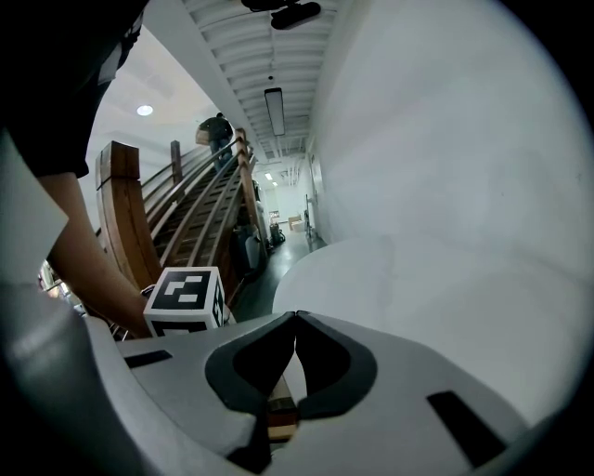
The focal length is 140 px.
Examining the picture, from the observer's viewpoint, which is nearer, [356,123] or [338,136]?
[356,123]

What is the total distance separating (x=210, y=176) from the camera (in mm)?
2906

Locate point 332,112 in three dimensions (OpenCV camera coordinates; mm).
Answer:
(403, -1511, 1275)

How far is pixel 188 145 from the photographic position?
7.878ft

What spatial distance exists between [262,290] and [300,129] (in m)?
3.330

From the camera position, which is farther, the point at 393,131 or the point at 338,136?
the point at 338,136

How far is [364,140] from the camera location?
902 mm

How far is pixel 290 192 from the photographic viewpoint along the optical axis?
12.563 ft

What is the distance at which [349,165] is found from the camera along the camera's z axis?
1277mm

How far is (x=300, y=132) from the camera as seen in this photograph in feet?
8.872

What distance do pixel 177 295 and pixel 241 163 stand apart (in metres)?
2.614

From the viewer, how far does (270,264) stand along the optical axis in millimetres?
2441

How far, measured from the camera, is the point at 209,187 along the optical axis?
1096mm

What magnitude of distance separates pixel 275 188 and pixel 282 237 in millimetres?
1420

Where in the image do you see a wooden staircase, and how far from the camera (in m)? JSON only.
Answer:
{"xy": [200, 200], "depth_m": 0.948}

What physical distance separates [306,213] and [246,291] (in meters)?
2.605

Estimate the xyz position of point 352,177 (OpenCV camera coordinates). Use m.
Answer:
(0.538, -0.633, 1.275)

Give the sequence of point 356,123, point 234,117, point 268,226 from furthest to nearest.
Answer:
1. point 268,226
2. point 234,117
3. point 356,123
